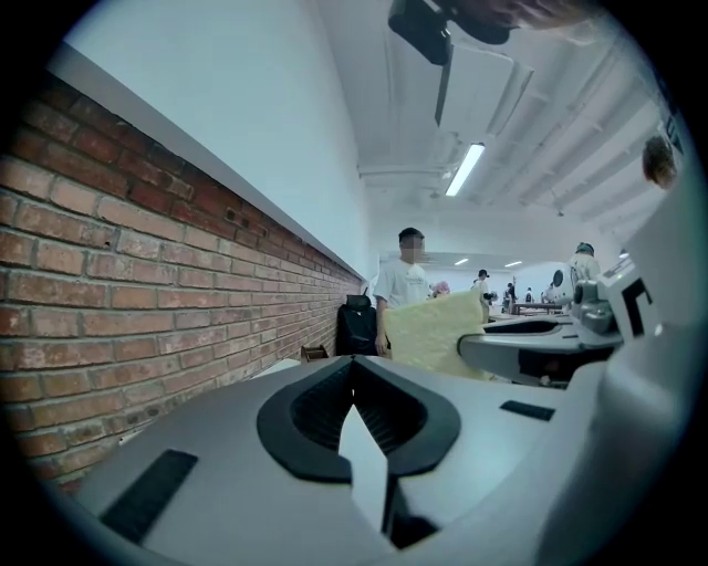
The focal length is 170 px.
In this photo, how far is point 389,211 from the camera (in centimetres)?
344.3

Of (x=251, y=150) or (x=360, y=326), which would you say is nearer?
(x=251, y=150)

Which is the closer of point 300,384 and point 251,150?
point 300,384

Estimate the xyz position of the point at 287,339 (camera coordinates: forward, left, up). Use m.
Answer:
(0.843, 0.362, -0.323)

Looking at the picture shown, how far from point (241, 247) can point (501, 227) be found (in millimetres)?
4850

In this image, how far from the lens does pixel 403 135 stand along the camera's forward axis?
5.661ft

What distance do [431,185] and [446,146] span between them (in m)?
0.680

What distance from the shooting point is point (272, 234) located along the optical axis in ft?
2.277

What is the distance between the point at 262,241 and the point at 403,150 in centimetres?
246.9

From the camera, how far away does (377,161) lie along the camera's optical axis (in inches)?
88.90

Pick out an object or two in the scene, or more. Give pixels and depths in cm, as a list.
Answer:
- bread (434, 333): 15.4 cm

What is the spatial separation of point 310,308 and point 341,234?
0.645 metres

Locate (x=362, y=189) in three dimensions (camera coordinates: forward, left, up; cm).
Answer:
(234.3, -13.3, 139.5)

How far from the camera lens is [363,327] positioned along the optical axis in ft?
5.969

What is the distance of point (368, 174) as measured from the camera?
2.017 m

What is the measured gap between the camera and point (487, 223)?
3164 mm

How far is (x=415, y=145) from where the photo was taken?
1.873 m

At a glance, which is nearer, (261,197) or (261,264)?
(261,197)
